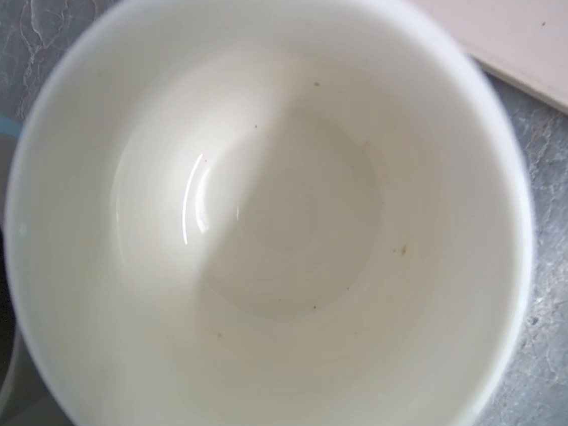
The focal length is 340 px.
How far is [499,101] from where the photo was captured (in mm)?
164

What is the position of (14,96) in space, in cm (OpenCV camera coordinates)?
(-15.9, -6.3, 19.6)

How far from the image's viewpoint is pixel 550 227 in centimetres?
16.3

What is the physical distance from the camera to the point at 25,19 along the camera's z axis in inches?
7.65

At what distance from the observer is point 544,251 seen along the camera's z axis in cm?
16.3

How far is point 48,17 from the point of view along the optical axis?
192mm

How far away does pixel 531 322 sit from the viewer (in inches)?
6.46

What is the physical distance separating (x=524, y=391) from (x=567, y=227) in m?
0.076

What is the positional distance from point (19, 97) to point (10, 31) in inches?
1.37

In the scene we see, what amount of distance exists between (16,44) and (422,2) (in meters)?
0.220

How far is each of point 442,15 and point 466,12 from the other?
10 millimetres

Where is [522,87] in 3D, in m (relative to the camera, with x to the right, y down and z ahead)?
(0.104, -0.051, 0.157)

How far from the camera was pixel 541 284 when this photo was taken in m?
0.164

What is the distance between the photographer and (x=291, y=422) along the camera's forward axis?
0.226 feet

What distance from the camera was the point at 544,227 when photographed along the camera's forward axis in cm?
16.3

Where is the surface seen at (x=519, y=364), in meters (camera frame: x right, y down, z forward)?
(0.114, 0.069, 0.165)
